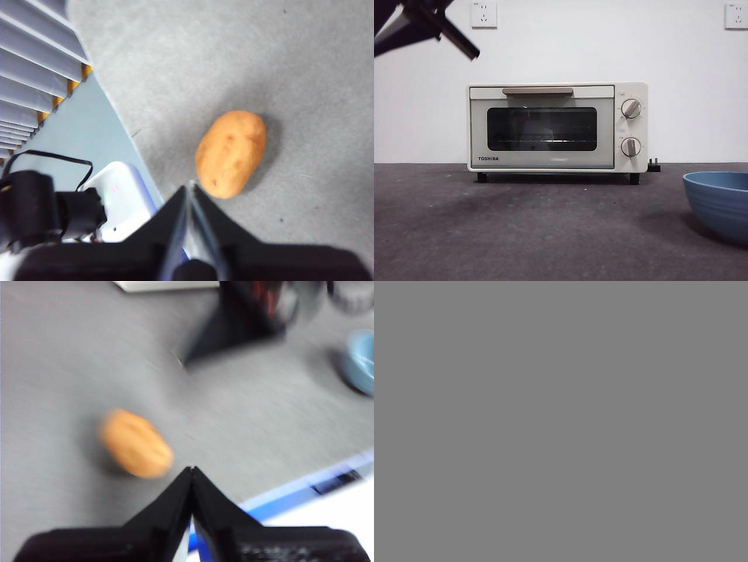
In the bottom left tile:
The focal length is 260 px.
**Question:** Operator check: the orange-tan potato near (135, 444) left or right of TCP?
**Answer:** left

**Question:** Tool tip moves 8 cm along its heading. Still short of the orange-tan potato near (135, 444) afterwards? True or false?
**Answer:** true

